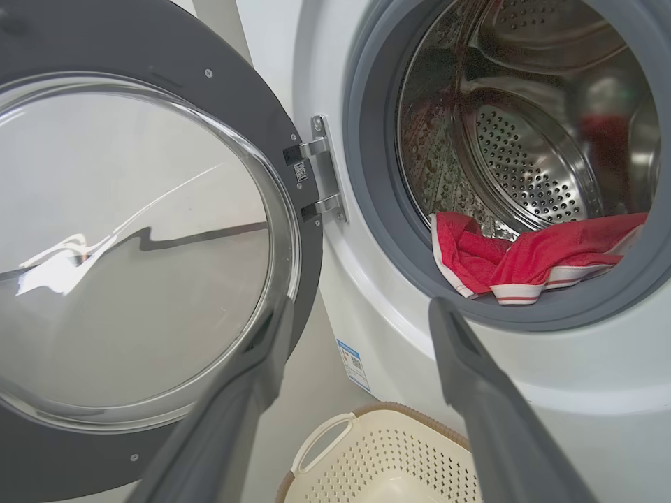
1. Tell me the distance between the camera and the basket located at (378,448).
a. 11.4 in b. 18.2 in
b
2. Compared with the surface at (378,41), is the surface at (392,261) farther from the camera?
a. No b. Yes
b
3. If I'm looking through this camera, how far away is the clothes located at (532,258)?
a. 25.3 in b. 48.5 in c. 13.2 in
c
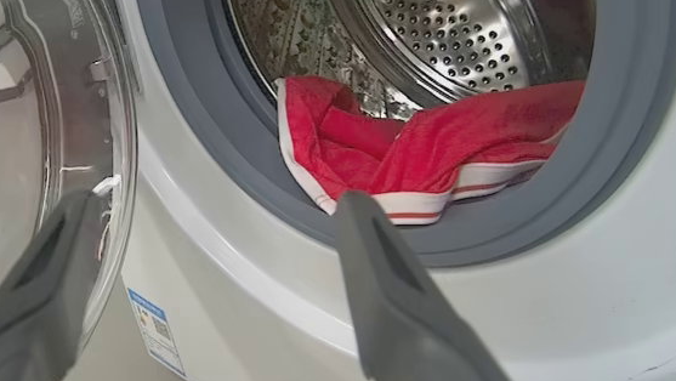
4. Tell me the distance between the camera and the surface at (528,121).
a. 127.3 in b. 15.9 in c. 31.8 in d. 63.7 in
b
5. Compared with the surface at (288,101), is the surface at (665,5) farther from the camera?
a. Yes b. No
b
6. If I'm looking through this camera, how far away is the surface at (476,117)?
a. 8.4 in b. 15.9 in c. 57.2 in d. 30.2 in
b
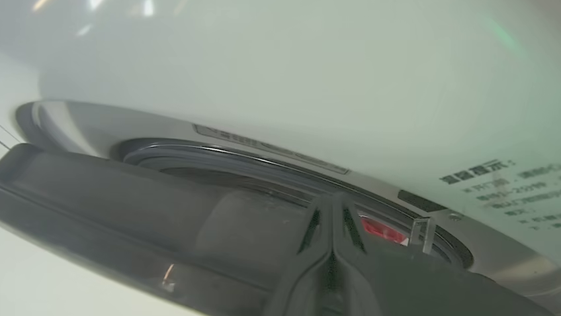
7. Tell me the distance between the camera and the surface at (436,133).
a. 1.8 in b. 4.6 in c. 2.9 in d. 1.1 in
c
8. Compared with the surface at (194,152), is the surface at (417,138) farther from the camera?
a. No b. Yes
a
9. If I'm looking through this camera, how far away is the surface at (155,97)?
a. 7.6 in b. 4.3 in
b
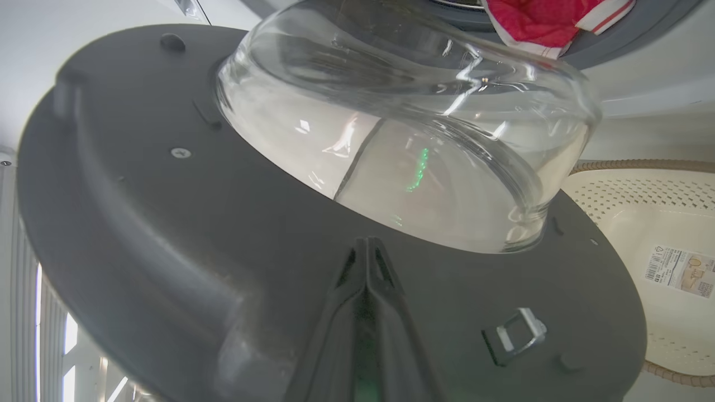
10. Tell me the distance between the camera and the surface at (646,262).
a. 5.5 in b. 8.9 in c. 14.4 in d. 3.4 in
c
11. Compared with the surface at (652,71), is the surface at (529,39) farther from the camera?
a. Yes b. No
a
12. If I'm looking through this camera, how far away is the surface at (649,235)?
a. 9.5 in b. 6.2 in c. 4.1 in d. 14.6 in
d
